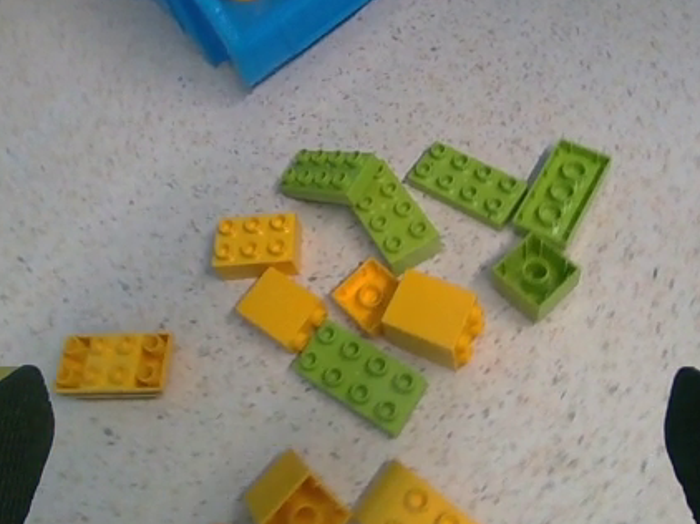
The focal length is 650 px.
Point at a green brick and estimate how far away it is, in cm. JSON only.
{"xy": [339, 362], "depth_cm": 33.2}
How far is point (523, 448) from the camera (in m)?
0.300
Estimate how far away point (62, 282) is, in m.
0.406
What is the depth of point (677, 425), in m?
0.091
